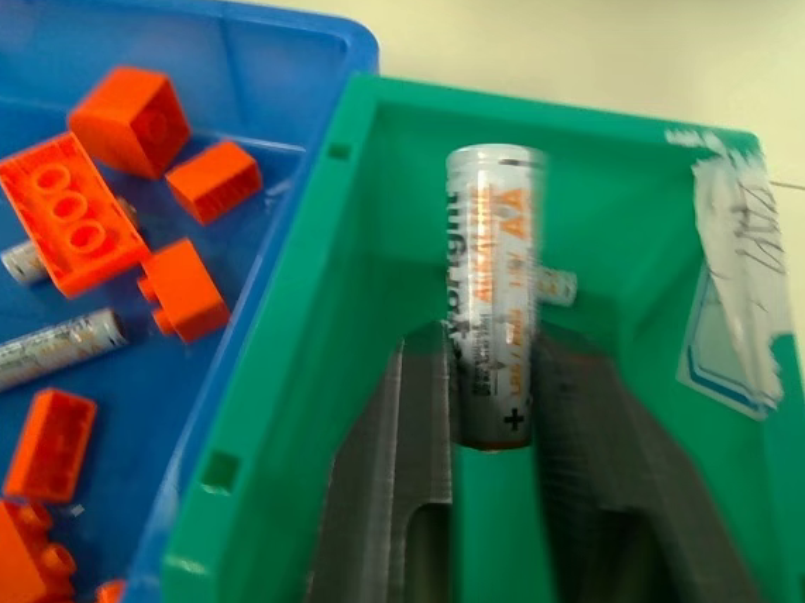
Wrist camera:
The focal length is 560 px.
For a two-finger grasp, how wide is the battery seen at [495, 292] (cm)? Digits only.
1.4
please estimate depth for the battery seen at [495, 292]
(Unit: cm) Digits only.
8.5
What's the physical length of the battery seen at [495, 292] (cm)? Digits only.
4.8
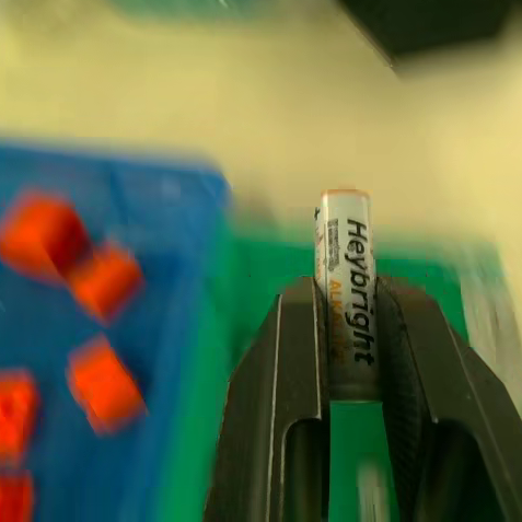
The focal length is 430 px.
please estimate depth for the battery seen at [347, 285]
(Unit: cm) Digits only.
8.7
